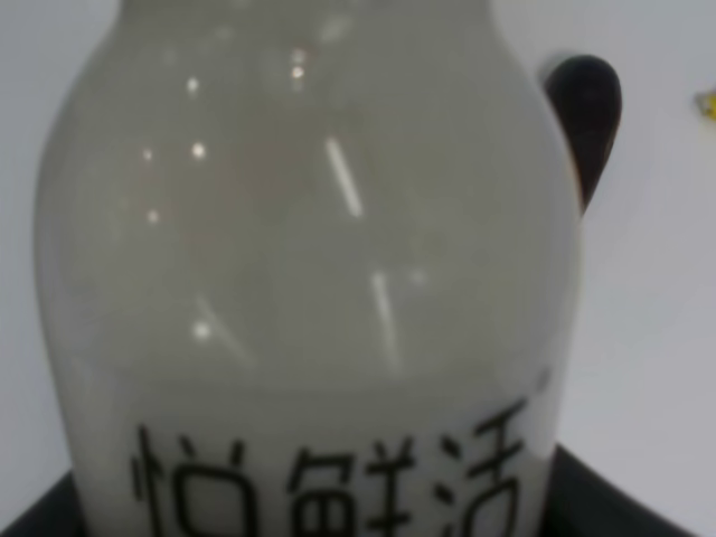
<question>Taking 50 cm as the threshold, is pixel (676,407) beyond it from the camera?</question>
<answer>no</answer>
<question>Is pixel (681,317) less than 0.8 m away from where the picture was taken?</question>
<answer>yes</answer>
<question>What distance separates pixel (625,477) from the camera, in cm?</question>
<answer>about 32.4 cm</answer>
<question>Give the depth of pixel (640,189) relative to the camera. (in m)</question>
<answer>about 0.356 m</answer>
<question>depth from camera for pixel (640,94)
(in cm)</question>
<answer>about 36.9 cm</answer>
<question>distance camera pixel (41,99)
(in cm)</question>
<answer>about 32.7 cm</answer>
